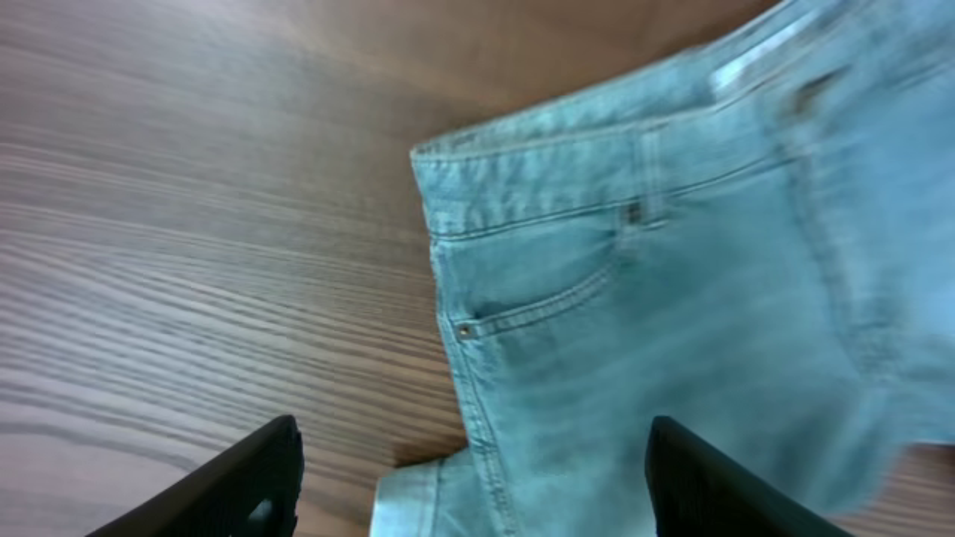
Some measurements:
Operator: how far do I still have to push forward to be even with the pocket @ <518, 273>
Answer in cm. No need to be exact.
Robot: about 16cm
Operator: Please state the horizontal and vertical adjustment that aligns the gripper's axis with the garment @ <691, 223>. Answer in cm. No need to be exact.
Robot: right 12cm; down 2cm
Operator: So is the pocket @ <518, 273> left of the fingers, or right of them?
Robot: right
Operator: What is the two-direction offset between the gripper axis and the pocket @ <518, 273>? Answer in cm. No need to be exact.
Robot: right 2cm; down 4cm
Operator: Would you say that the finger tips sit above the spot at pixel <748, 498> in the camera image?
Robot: yes
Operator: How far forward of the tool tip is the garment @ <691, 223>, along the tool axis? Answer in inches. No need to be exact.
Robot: about 7in
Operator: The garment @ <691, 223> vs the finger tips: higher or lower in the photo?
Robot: higher
